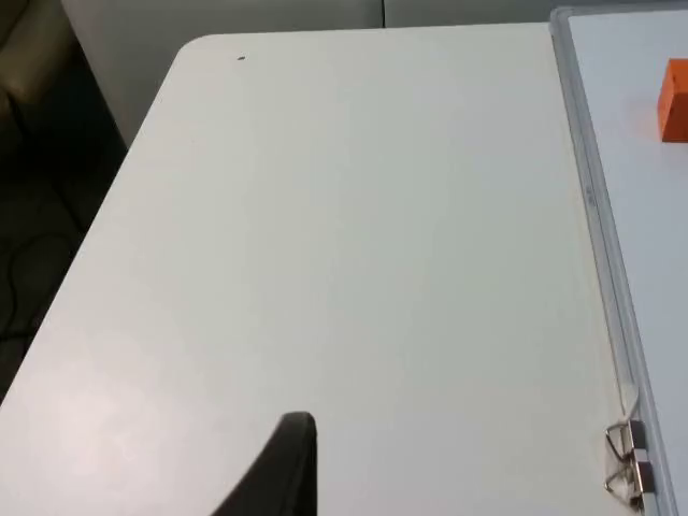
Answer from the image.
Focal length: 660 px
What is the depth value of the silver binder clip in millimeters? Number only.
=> 399
